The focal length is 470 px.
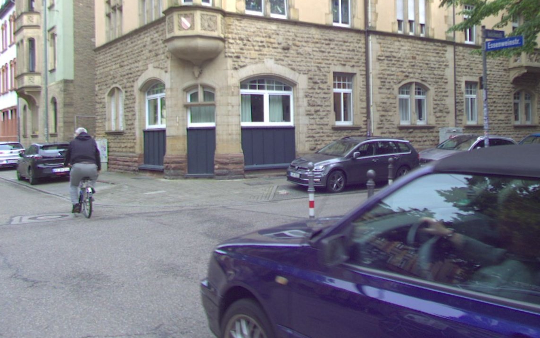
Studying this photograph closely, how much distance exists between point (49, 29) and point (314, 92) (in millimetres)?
19288

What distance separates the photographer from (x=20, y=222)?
939cm

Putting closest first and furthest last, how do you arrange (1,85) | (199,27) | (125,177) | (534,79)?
1. (199,27)
2. (125,177)
3. (534,79)
4. (1,85)

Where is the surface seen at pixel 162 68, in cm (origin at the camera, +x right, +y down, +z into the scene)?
(-365, -334, 1627)

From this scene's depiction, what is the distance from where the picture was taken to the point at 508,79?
875 inches

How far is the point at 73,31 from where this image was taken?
2669 cm

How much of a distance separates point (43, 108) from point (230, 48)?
18762 millimetres

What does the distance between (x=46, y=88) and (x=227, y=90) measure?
1859cm

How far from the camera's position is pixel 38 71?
29792mm

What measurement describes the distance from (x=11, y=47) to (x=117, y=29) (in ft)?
77.6

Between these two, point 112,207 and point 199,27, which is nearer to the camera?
point 112,207

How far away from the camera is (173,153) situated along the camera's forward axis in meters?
16.1

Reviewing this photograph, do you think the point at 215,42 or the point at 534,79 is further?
the point at 534,79

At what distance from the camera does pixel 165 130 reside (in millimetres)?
16292

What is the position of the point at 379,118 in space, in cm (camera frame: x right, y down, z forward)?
(439, -195, 1838)

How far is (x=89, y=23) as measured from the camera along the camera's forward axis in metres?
27.2

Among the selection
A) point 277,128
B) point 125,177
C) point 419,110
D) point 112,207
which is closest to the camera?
point 112,207

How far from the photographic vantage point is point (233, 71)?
15526 mm

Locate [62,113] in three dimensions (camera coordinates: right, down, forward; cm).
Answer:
(-1132, -300, 2683)

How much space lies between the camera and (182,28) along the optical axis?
48.0 ft

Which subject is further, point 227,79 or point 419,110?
point 419,110

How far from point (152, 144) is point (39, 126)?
16.3m

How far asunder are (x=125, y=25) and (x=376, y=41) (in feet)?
32.8
